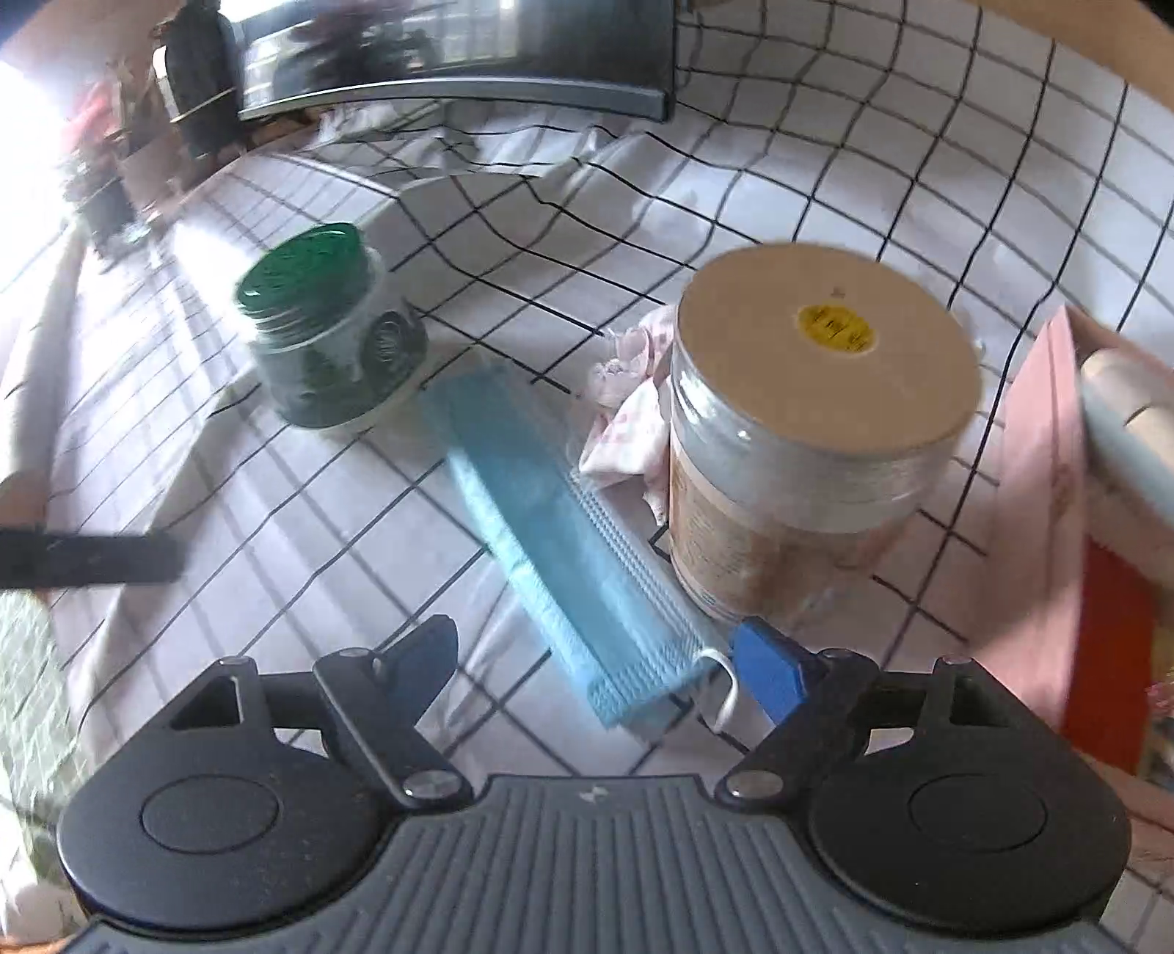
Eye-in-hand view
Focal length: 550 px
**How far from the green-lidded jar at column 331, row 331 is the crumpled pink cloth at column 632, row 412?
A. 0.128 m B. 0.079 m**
A

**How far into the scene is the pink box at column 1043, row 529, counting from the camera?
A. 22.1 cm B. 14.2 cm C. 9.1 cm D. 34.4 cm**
B

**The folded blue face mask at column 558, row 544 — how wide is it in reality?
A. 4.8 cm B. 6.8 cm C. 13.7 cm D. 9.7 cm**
A

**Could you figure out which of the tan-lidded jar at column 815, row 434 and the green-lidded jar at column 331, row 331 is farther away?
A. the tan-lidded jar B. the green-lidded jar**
B

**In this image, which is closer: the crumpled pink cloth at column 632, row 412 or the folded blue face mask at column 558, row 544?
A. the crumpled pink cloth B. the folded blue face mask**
A

